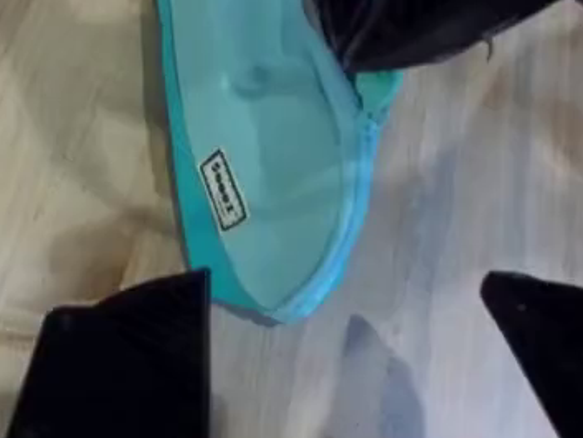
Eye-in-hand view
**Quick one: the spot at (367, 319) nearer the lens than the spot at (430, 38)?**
No

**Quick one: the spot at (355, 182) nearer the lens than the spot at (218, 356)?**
Yes

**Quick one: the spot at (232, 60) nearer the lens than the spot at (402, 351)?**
Yes

